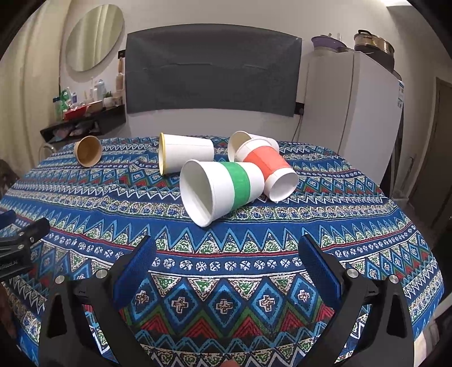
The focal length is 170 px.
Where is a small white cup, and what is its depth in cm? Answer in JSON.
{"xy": [214, 189], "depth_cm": 16.6}
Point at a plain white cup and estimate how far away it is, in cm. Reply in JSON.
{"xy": [237, 138], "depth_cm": 31.7}
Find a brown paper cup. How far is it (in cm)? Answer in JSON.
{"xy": [87, 149], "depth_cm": 31.5}
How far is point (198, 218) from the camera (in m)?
0.210
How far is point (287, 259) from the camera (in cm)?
16.6
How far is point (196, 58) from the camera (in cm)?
83.8
